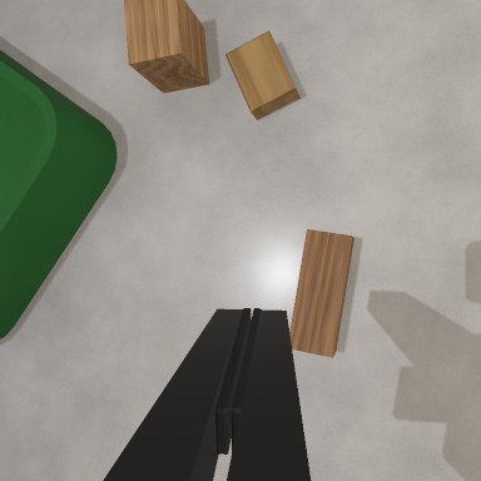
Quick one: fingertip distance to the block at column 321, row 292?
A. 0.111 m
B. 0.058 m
A.

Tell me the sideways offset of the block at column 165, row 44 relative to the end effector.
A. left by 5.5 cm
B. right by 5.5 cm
A.

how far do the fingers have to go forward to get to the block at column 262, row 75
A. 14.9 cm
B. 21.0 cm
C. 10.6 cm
A.

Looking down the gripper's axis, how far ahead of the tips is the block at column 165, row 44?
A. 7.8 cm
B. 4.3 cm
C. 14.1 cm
C.

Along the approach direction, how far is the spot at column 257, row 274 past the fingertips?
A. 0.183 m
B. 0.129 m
B.

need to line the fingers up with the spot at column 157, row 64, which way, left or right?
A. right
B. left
B.

